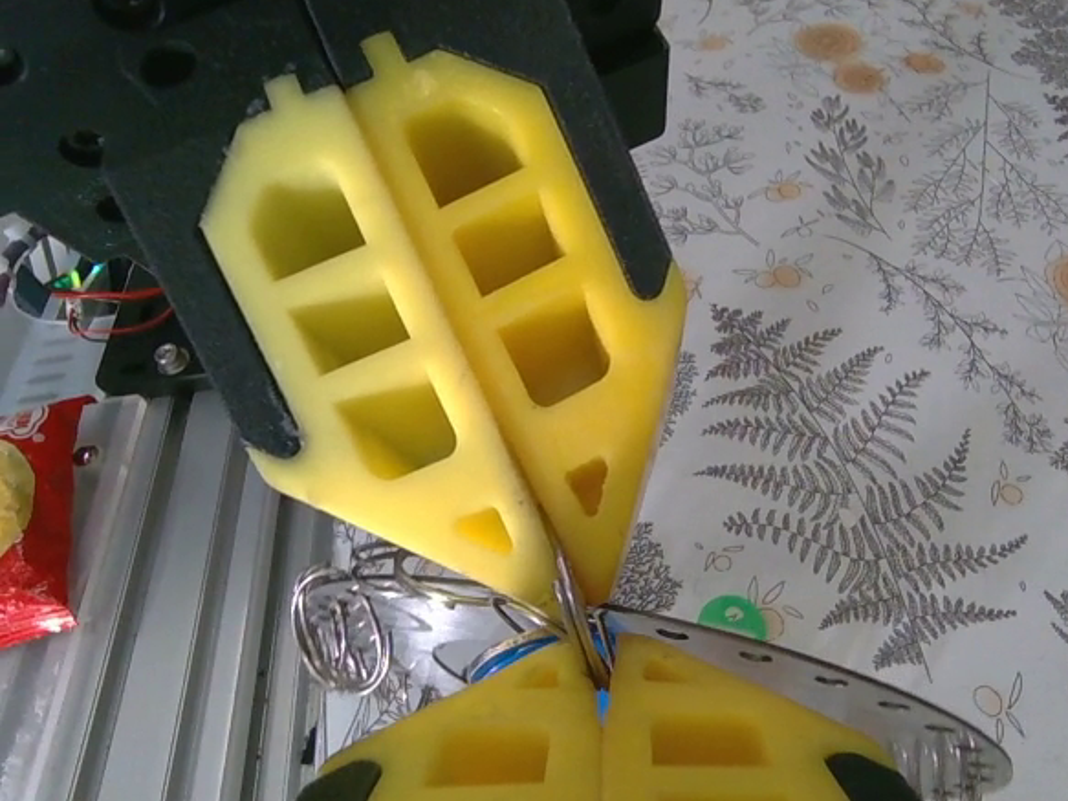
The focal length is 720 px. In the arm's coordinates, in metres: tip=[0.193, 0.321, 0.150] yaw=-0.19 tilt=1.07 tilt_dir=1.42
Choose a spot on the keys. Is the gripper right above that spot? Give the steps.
Keys: pixel (583, 620)
Spot straight below the gripper: (600, 677)
Offset right in the image: about -0.001 m
Offset up in the image: about 0.002 m
Image right, in the arm's axes = (cos(yaw), sin(yaw)) = (cos(-0.19), sin(-0.19)) = (0.982, -0.189)
Image up, in the arm's axes = (-sin(yaw), cos(yaw)) = (0.189, 0.982)
Move = offset right * image right + offset up * image up = -0.001 * (0.982, -0.189) + 0.002 * (0.189, 0.982) = (-0.001, 0.002) m
Target = tip + move = (0.193, 0.321) + (-0.001, 0.002) = (0.192, 0.323) m
Distance to move = sqrt((-0.001)^2 + 0.002^2) = 0.002 m
Lined up (within 0.02 m)? 0.002 < 0.02, so yes
